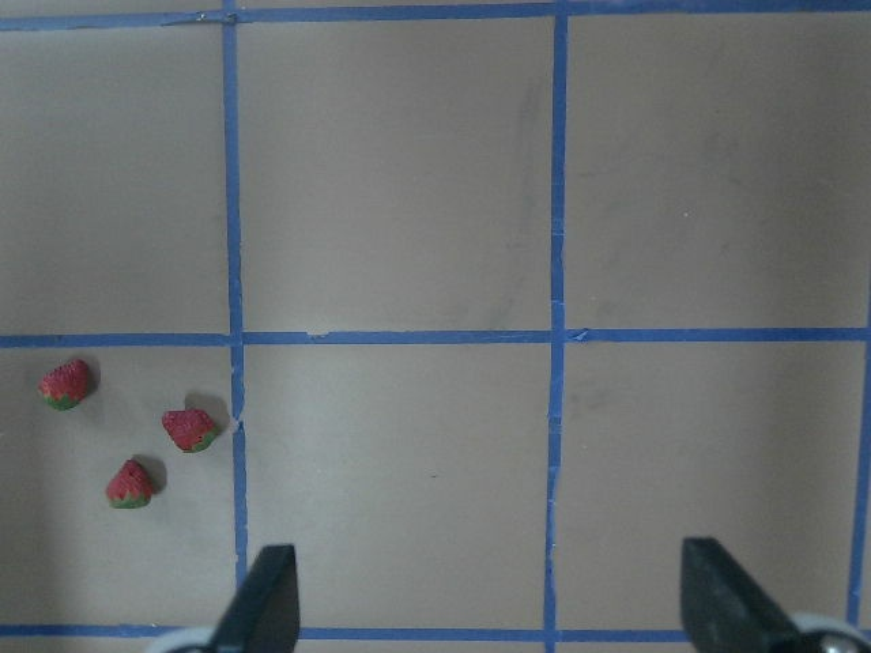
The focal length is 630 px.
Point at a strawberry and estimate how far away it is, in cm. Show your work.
Position in the image: (64, 384)
Opposite edges: (57, 369), (78, 402)
Span in pixels = √((78 − 57)² + (402 − 369)²) = 39 px
Real span ≈ 2.9 cm
Depth = focal length × real span ÷ span in pixels = 630 × 2.9 ÷ 39 = 46.8 cm
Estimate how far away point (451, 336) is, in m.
0.478
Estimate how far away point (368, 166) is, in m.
0.467
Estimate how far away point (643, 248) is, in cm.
46.8
